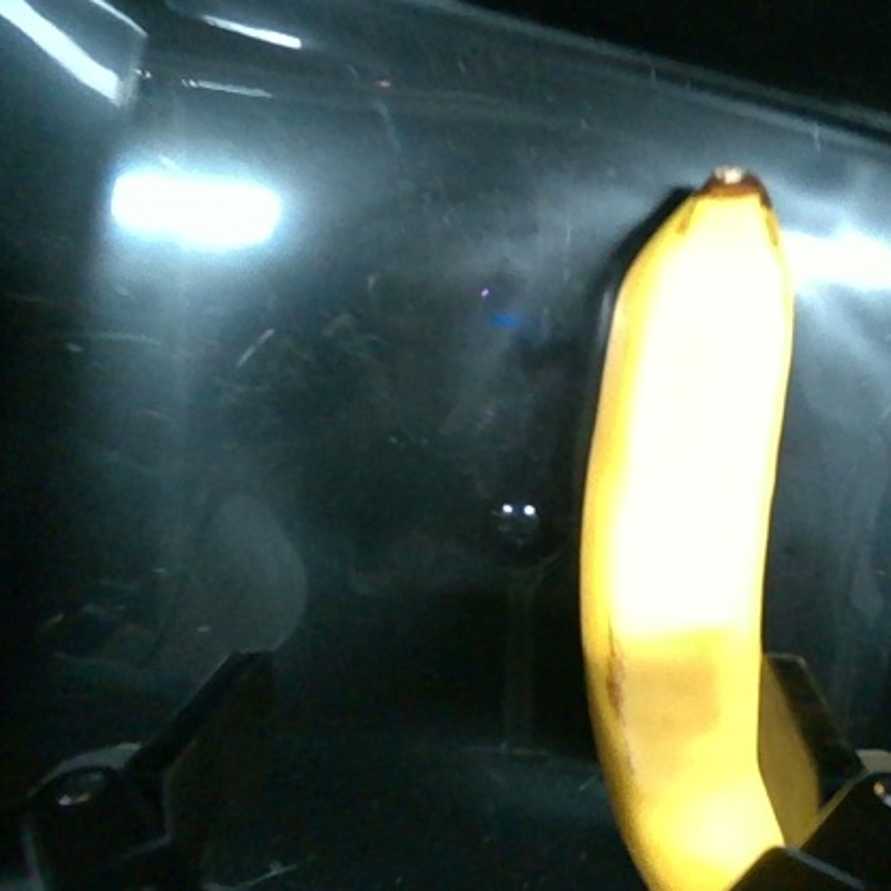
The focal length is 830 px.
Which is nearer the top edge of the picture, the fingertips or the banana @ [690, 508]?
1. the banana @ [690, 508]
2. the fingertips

1

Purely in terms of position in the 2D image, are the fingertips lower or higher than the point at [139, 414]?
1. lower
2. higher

1

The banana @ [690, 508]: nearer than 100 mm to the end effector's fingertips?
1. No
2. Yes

2

